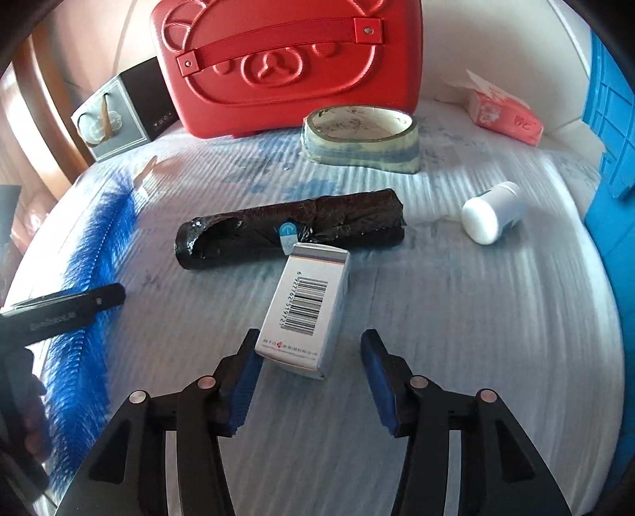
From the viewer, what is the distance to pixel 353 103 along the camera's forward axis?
0.20 metres

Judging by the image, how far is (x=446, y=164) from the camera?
0.19 meters

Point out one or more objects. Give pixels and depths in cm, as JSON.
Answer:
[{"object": "barcoded box", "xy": [307, 309], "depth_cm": 10.3}, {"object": "white bottle", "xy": [492, 214], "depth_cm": 12.2}]

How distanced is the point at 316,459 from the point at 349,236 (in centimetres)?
12.2

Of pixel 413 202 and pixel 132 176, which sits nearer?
pixel 413 202

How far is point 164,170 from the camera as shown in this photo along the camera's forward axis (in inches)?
10.40

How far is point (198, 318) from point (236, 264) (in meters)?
0.04

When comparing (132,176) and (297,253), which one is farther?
(132,176)

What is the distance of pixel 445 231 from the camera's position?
15.2 cm

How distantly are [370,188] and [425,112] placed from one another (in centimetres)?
21.5

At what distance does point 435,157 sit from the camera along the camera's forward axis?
0.20m

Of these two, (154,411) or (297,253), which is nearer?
(154,411)

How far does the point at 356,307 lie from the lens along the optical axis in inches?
5.22

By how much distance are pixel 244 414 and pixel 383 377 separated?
0.179ft

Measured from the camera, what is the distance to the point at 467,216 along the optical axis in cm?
14.1

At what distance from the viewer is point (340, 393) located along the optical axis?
0.357 feet

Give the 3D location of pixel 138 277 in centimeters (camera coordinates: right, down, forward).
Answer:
(-14.7, 0.6, 16.8)

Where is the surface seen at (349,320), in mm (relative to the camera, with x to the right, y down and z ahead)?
(20, 27, 129)
